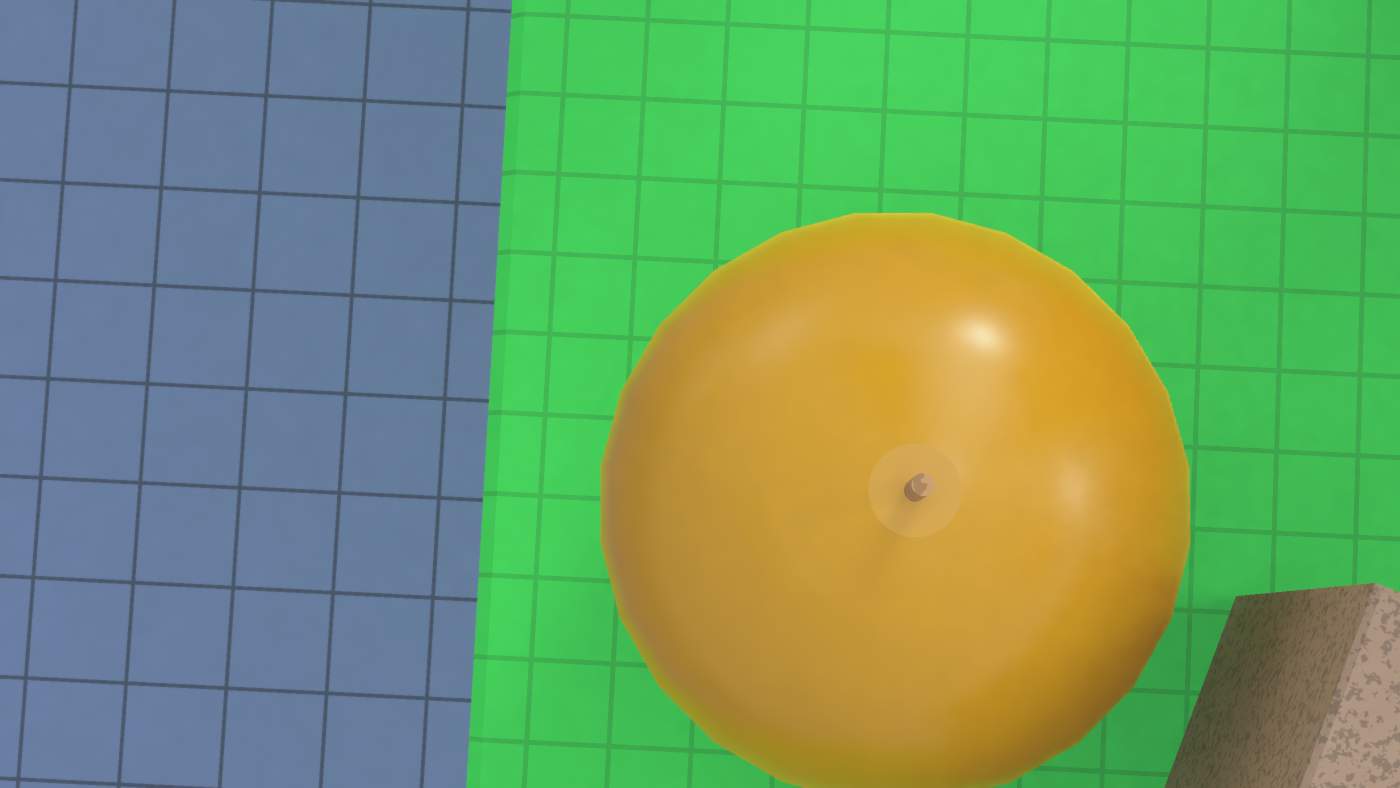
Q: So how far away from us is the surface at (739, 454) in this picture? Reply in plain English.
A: Approximately 0.296 m.
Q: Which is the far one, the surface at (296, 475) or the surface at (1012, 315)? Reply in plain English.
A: The surface at (296, 475) is the farther one.
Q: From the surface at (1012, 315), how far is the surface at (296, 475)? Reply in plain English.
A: I get 0.803 m.
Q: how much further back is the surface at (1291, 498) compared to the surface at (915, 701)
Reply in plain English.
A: The surface at (1291, 498) sits 0.063 m further back.
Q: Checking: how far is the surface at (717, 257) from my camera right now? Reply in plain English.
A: Around 0.361 m.
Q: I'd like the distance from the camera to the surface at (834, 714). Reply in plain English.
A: 0.298 m or so.
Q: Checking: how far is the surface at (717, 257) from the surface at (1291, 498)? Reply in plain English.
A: About 0.085 m, straight-line.
